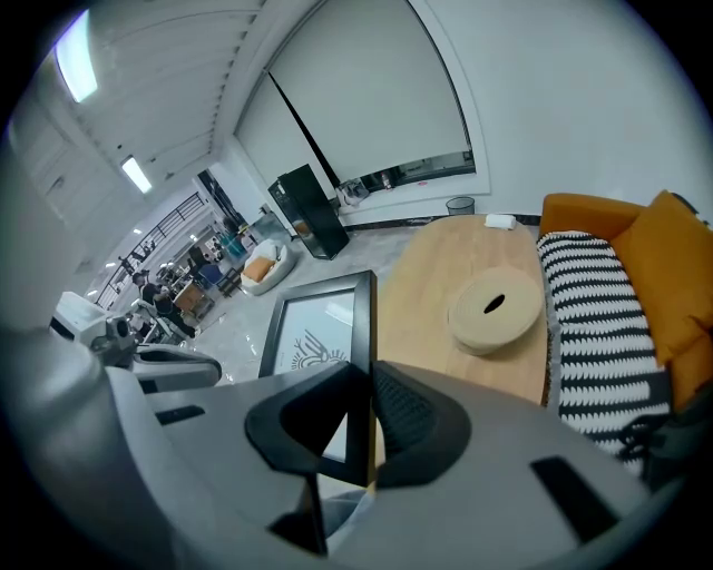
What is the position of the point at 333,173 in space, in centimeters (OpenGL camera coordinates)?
(-37.1, 148.6, -203.7)

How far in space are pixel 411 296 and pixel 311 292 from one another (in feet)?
1.362

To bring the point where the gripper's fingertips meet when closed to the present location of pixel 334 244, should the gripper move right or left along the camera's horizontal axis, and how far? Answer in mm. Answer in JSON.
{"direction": "left", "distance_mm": 300}

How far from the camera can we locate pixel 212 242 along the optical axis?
14.760 feet

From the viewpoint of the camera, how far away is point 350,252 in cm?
187.1

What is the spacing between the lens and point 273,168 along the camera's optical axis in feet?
7.881

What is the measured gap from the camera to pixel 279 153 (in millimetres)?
2083

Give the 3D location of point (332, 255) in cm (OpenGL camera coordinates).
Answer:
(-33.2, 31.1, -193.7)

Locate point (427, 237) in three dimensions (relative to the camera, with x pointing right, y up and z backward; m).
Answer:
(0.284, 0.190, -0.679)

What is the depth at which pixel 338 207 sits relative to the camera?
2.096 meters

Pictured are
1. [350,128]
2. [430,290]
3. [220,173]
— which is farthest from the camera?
[220,173]

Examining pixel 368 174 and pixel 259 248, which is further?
pixel 259 248

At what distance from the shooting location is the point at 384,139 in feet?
4.283

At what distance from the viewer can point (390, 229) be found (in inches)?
72.43

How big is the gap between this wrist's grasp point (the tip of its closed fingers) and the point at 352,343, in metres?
0.013

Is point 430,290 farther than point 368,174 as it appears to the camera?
No

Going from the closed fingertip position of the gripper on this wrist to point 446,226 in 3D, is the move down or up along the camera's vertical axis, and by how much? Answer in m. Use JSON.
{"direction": "up", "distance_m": 0.299}

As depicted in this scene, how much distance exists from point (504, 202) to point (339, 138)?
1.773m

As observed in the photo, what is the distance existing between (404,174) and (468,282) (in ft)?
5.990

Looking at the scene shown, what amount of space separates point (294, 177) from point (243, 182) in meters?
2.599

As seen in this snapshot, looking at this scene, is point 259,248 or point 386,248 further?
point 259,248

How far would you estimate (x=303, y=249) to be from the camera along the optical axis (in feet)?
8.563

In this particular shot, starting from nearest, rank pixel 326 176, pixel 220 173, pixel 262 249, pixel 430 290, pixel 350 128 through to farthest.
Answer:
pixel 430 290, pixel 350 128, pixel 326 176, pixel 262 249, pixel 220 173

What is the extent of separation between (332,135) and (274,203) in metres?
2.039

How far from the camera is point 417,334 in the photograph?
407 mm

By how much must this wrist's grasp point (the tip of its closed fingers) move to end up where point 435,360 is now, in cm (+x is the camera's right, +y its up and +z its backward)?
(17.4, -12.4, -23.4)

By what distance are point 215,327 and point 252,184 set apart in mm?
2790
